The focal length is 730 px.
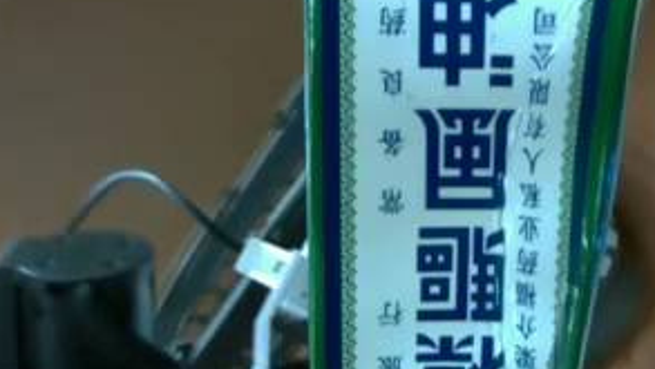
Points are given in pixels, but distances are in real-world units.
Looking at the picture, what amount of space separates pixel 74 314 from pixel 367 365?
0.266m

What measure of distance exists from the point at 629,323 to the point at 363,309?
0.512 meters

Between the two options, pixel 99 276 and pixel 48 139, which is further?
pixel 48 139

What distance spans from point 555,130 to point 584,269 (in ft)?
0.045

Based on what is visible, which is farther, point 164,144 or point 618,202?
point 164,144

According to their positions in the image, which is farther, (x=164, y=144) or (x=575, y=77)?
(x=164, y=144)

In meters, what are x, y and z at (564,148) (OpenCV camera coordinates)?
(0.022, -0.003, 0.064)

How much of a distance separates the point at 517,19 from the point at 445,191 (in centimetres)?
1.7

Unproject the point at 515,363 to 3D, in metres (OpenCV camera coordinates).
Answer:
(0.019, 0.018, 0.070)

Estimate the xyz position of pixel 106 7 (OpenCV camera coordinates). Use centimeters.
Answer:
(-24.4, -19.9, 86.2)

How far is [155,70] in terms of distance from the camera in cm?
88.7

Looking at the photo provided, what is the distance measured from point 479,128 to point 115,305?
28.3 cm

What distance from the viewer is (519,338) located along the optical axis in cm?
6.9

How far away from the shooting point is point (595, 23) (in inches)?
2.39

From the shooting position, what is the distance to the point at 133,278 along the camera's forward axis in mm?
330

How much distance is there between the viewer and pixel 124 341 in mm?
329

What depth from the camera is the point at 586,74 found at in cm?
6.2

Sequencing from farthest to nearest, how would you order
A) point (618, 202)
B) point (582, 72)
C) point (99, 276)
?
point (618, 202), point (99, 276), point (582, 72)

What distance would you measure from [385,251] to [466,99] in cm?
1.7

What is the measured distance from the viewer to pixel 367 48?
0.066 meters

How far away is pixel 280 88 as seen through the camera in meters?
0.885

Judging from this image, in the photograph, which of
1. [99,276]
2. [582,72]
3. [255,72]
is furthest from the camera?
[255,72]

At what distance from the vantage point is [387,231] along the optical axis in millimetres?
69
